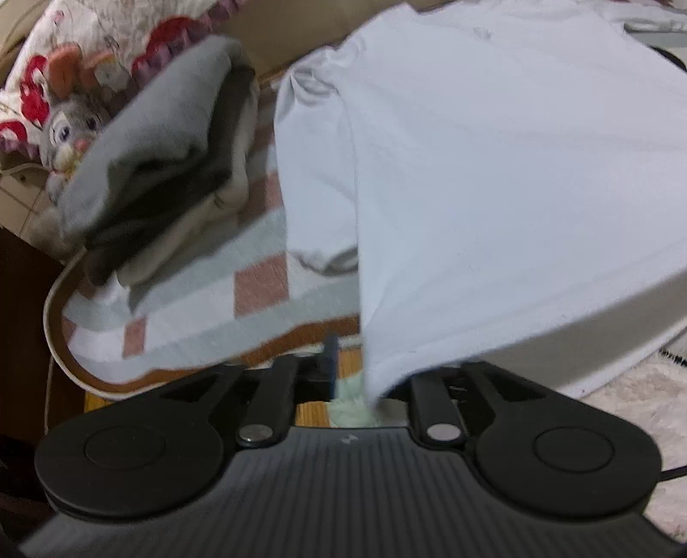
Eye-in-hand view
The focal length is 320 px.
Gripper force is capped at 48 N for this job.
Roughly how far is the point at [447, 112] from the point at [414, 28] in the actual scene, in inches? Round it.
11

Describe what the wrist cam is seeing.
A black gripper is at a white long-sleeved shirt spread on a patterned cover, with a pile of folded clothes and a plush toy off to the left.

Tell me how far it is between the point at [184, 232] and the checkered bed cover near [215, 301]. [inches] Round it.
4

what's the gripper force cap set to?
48 N

Would the point at [590, 100] be more than 5 inches from the camera in this shot?
Yes

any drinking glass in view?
No, there's no drinking glass in view.

Can you tell how far the checkered bed cover near [215, 301] is from the camera, in inches? Round it.
13

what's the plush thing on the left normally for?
Playing with or cuddling

